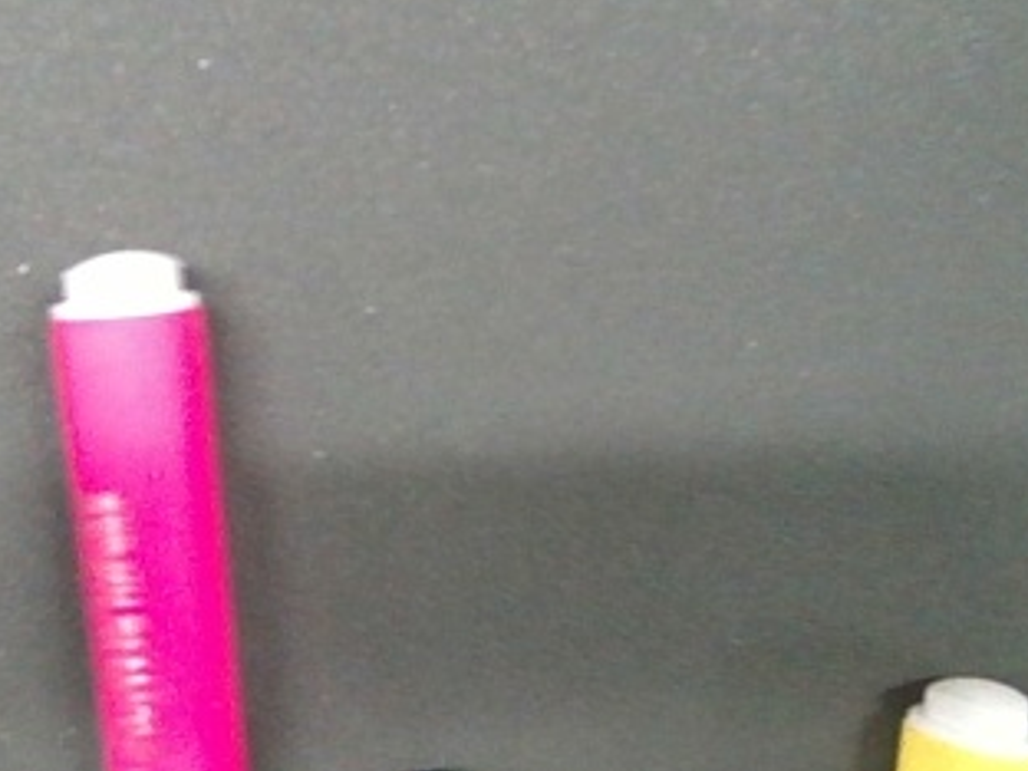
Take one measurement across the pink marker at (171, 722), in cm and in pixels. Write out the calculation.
Actual size ≈ 1.5 cm
Edges: (101, 729), (246, 716)
Apparent size = √((246 - 101)² + (729 - 716)²) = 146 px
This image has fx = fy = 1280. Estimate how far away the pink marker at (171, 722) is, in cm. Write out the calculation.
Depth = focal length · actual size / apparent size = 1280 · 1.5 / 146 = 13.2 cm
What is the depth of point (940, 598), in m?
0.16
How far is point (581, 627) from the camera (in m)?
0.16
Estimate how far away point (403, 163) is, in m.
0.15
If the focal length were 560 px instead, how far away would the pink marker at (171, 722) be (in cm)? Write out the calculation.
Depth = focal length · actual size / apparent size = 560 · 1.5 / 146 = 5.8 cm
